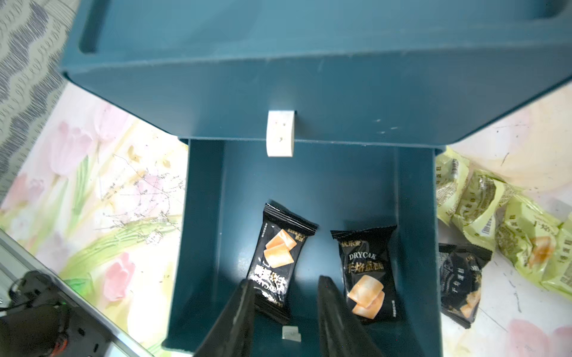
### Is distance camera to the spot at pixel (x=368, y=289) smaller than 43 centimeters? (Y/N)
Y.

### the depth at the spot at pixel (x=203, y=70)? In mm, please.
71 millimeters.

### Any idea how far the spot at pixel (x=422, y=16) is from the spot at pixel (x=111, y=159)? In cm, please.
46.5 centimeters.

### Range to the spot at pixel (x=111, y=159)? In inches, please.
14.3 inches.

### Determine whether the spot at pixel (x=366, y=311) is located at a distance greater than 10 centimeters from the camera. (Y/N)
Y.

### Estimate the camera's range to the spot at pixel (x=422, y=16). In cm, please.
6.6 centimeters.

